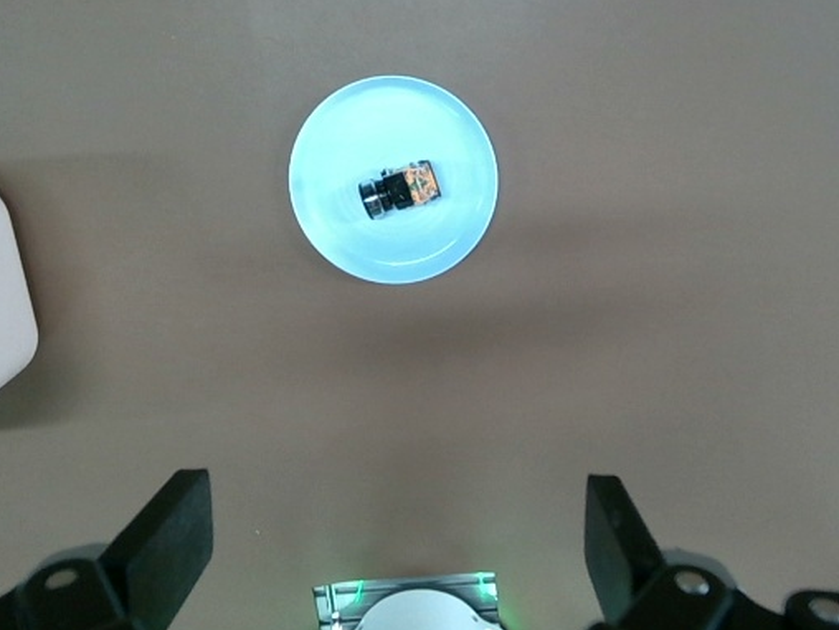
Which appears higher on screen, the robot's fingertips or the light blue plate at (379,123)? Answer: The light blue plate at (379,123).
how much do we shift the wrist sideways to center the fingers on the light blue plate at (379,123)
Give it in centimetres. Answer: Left: 4.5cm.
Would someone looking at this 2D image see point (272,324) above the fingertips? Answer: Yes.
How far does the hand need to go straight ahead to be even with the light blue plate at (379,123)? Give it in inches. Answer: About 16.6in.
